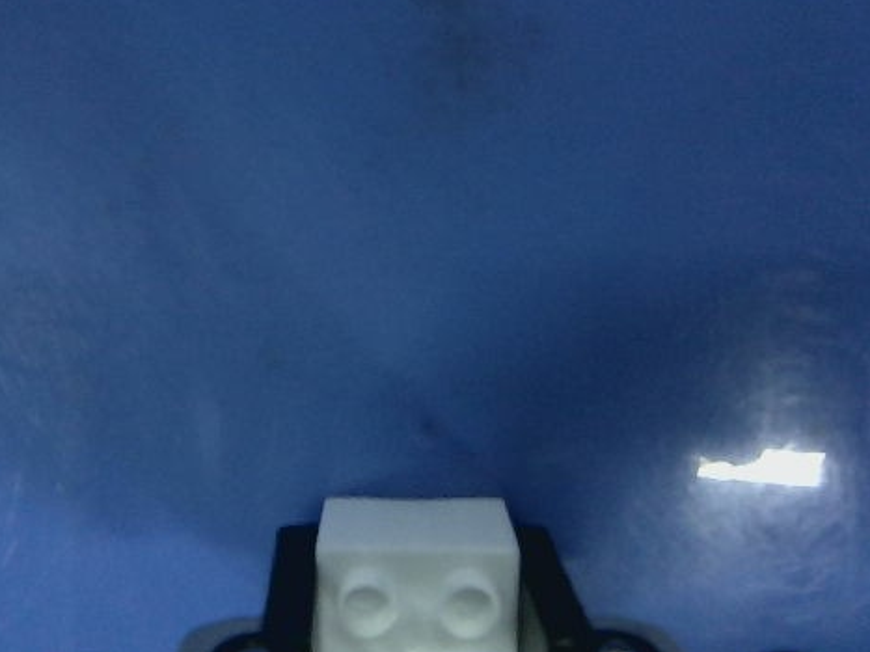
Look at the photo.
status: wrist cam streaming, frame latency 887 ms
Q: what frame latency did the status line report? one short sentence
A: The reported frame latency is 887 ms.
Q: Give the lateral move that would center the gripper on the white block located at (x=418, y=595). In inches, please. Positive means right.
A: -0.1
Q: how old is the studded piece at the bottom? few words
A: Can't tell from a photo.
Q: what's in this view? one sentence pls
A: A shiny blue surface with a bright reflection on the right, and a white block with two round studs between dark parts at the bottom edge.
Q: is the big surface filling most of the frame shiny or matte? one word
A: Shiny
